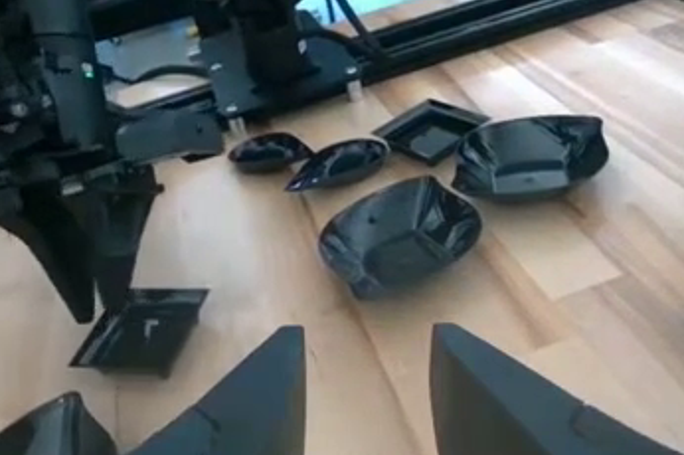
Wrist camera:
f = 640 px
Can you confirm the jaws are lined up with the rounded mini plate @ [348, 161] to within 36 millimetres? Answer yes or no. No
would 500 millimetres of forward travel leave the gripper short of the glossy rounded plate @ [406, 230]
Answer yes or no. No
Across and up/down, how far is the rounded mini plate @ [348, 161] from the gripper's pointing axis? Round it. Right: 1 inch, then down: 2 inches
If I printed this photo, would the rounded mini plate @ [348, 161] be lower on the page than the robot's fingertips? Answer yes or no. No
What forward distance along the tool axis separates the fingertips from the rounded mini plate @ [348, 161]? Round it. ~14 inches
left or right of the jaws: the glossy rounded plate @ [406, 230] Right
